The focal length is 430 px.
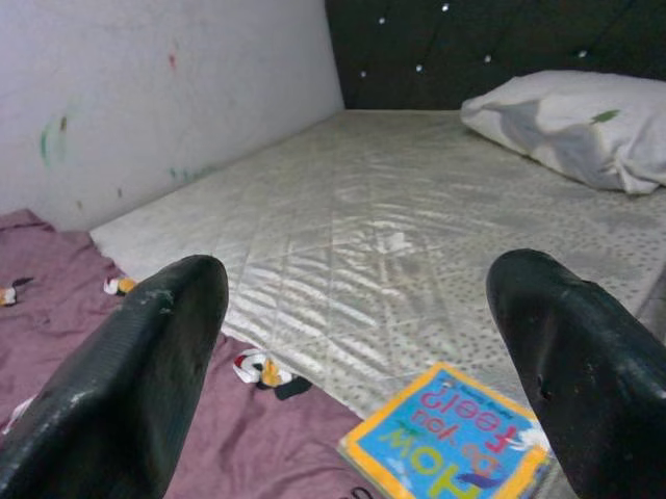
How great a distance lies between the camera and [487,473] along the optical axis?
0.358 meters

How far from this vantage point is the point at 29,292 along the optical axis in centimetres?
85.4

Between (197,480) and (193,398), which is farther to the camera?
(197,480)

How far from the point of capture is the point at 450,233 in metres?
0.786

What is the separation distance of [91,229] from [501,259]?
1184 mm

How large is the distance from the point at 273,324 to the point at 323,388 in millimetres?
142

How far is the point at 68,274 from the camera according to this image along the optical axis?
879 mm

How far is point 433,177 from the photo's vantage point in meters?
1.021

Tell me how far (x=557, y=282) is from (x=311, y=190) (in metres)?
1.011

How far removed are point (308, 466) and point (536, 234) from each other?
1.840 feet

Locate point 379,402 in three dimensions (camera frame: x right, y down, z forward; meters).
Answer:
(0.047, 0.163, 0.453)

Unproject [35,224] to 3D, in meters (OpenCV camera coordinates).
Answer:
(-0.848, -0.077, 1.191)

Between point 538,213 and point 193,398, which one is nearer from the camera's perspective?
point 193,398

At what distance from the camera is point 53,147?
121.1 centimetres

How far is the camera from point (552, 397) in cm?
7.7

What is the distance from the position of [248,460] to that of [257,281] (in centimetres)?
33.2

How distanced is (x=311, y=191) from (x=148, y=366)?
3.356 ft

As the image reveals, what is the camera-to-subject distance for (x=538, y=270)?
0.273 feet

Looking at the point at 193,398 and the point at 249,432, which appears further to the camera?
the point at 249,432

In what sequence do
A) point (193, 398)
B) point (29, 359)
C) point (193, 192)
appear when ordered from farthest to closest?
point (193, 192) > point (29, 359) > point (193, 398)

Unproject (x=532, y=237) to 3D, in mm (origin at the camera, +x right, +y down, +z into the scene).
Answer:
(342, -23, 733)

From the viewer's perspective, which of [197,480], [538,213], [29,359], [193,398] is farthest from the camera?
[538,213]

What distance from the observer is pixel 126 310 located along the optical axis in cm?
6.9
